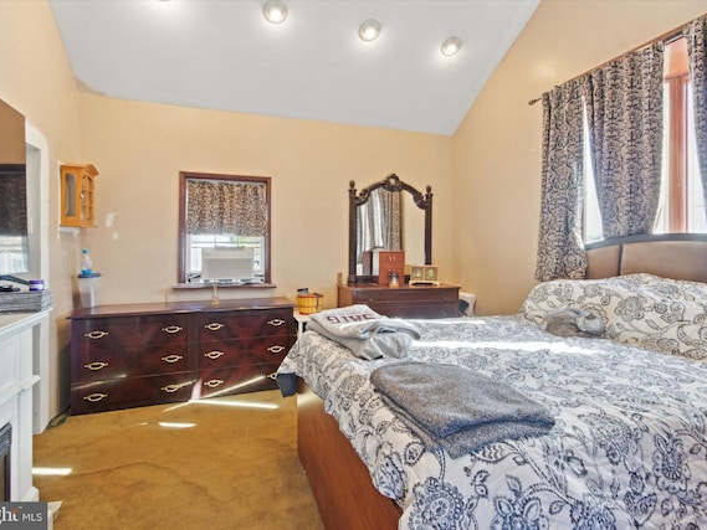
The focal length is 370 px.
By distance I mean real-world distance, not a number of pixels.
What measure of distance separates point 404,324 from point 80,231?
287 centimetres

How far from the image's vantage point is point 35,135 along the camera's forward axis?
2.33 m

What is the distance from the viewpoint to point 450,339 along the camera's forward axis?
1.87 metres

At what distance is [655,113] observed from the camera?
2.16 m

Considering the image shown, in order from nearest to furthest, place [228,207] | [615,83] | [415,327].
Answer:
1. [415,327]
2. [615,83]
3. [228,207]

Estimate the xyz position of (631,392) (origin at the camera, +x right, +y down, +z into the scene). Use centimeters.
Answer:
(89, 41, 116)

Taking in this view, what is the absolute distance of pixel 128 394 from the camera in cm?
282

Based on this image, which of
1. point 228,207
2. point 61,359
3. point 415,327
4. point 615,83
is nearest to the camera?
point 415,327

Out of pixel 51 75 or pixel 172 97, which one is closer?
pixel 51 75

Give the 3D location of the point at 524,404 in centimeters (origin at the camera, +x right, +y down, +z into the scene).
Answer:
(44, 36, 95)

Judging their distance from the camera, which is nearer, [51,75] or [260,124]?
[51,75]

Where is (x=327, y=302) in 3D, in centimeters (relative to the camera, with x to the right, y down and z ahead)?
(-27, 38, 382)

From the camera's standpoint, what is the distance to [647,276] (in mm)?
2104

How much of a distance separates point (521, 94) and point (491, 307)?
1963 millimetres

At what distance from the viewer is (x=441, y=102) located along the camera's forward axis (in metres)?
3.81

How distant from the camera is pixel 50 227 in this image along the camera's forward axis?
2562 mm

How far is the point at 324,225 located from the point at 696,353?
2.93 meters

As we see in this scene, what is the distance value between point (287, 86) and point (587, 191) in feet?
8.73

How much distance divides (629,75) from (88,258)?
13.6 ft

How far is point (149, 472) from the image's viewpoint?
6.66ft

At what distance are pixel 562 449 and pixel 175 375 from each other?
2.85 meters

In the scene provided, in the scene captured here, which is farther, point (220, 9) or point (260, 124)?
point (260, 124)

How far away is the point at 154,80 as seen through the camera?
10.3 ft
